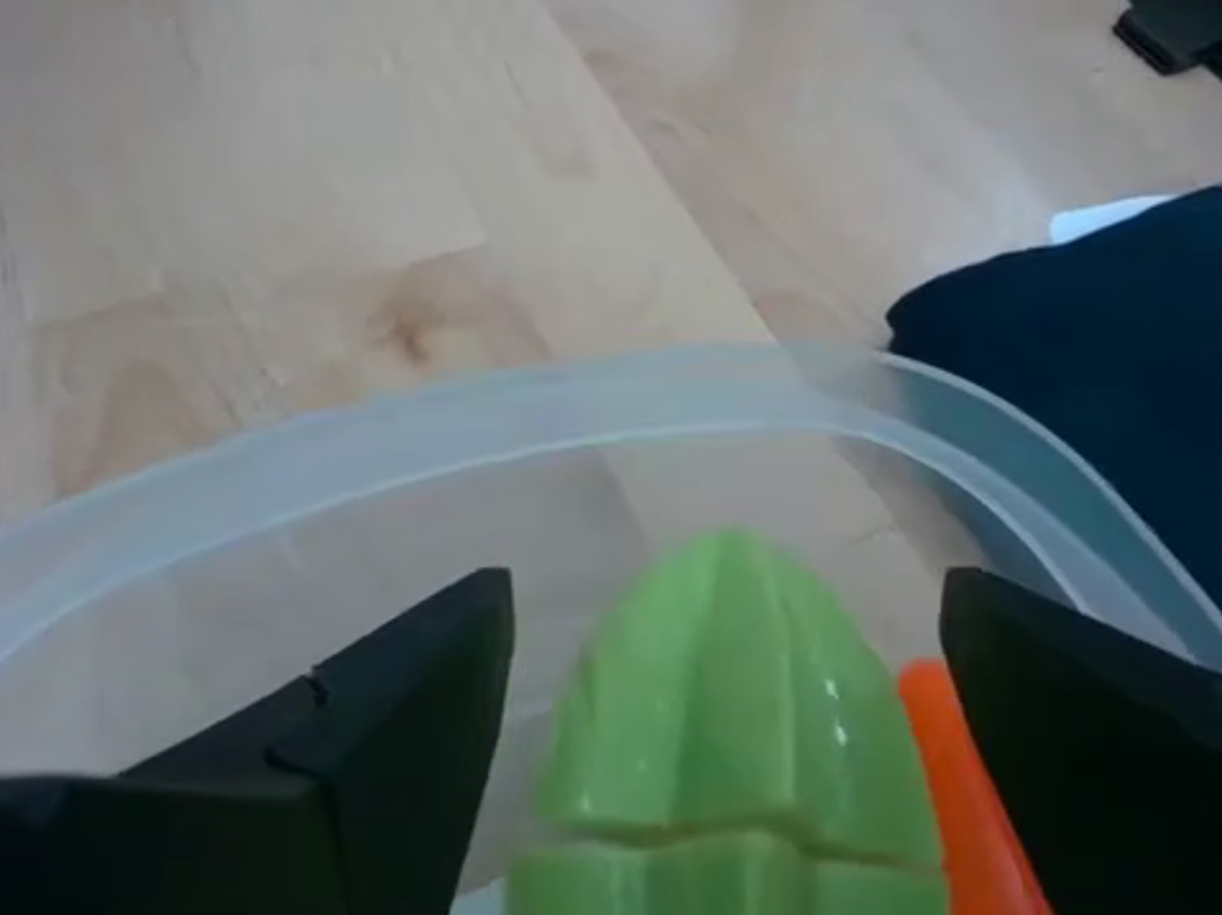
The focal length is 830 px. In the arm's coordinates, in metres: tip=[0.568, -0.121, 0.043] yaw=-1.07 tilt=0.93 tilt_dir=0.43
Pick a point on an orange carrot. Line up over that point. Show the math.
Orange carrot: at (959, 765)
Where the gripper would land: (737, 611)
Gap right in the picture ≈ 0.030 m
Gap up in the picture ≈ -0.018 m
Picture right, in the arm's axes = (cos(yaw), sin(yaw)) = (cos(-1.07), sin(-1.07)) = (0.480, -0.877)
Picture up, in the arm's axes = (-sin(yaw), cos(yaw)) = (0.877, 0.480)
Move = gap right · picture right + gap up · picture up = 0.030 · (0.480, -0.877) + (-0.018) · (0.877, 0.480) = (-0.001, -0.035) m
New position = tip + move = (0.568, -0.121) + (-0.001, -0.035) = (0.567, -0.156) m
Length of the move = √((-0.001)² + (-0.035)²) = 0.035 m
Lined up before the move (within 0.02 m)? 0.035 ≥ 0.02, so no
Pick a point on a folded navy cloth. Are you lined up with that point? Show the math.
Folded navy cloth: at (1220, 384)
Where the gripper would land: (737, 611)
Gap right in the picture ≈ 0.110 m
Gap up in the picture ≈ 0.065 m
Picture right, in the arm's axes = (cos(yaw), sin(yaw)) = (cos(-1.07), sin(-1.07)) = (0.480, -0.877)
Picture up, in the arm's axes = (-sin(yaw), cos(yaw)) = (0.877, 0.480)
Move = gap right · picture right + gap up · picture up = 0.110 · (0.480, -0.877) + 0.065 · (0.877, 0.480) = (0.110, -0.065) m
New position = tip + move = (0.568, -0.121) + (0.110, -0.065) = (0.678, -0.186) m
Length of the move = √(0.110² + (-0.065)²) = 0.128 m
Lined up (within 0.02 m)? 0.128 ≥ 0.02, so no
